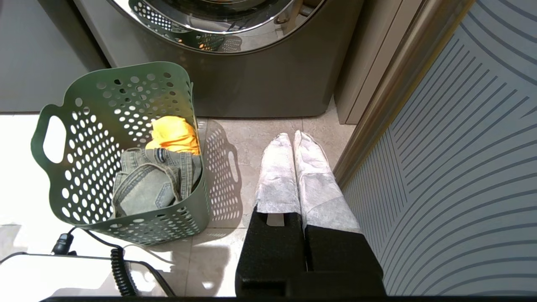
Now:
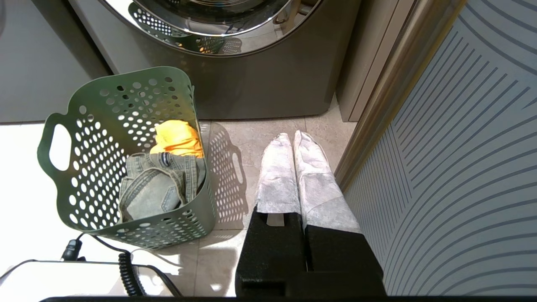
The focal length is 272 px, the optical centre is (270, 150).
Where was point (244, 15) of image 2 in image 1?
[246, 13]
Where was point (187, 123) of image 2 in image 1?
[184, 120]
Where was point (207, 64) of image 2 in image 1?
[206, 61]
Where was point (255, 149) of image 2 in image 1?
[251, 148]
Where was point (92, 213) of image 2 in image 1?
[85, 207]
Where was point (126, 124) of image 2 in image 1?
[122, 118]
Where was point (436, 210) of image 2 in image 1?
[430, 215]
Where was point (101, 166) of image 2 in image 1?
[96, 160]
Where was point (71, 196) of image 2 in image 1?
[64, 189]
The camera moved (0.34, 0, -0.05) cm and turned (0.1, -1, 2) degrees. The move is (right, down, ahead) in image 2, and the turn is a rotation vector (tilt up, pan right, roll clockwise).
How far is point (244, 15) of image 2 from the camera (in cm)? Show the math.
Match in image 1: (246, 13)
Lens distortion: small
With the camera's turn undone = (246, 13) rotated by (-0.1, 1, -2) degrees = (246, 15)
Parallax in x = 246 - 244 = 2 px, too small to triangulate
Depth ≈ 62.7 cm
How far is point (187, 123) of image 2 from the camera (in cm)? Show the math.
Match in image 1: (184, 120)
Lens distortion: small
With the camera's turn undone = (184, 120) rotated by (-0.1, 1, -2) degrees = (188, 124)
Parallax in x = 188 - 187 = 1 px, too small to triangulate
Depth ≈ 79.5 cm
